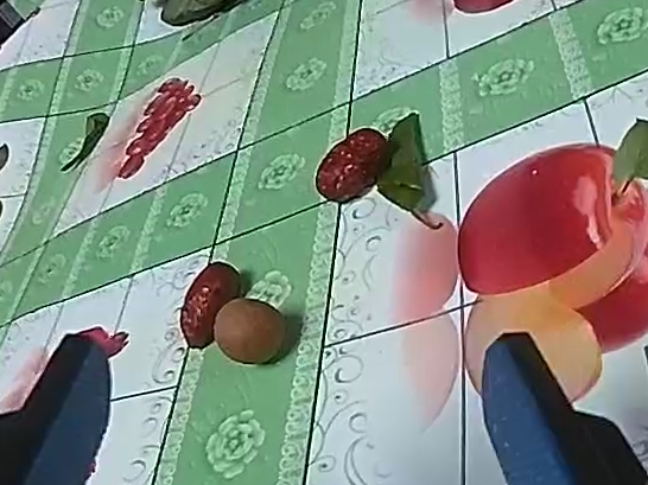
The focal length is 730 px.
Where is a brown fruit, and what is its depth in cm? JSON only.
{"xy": [251, 327], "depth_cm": 22.1}
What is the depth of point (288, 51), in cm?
38.4
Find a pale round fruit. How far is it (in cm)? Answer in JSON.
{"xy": [534, 312], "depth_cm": 18.4}
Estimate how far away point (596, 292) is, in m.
0.18
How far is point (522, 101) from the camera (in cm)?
24.7
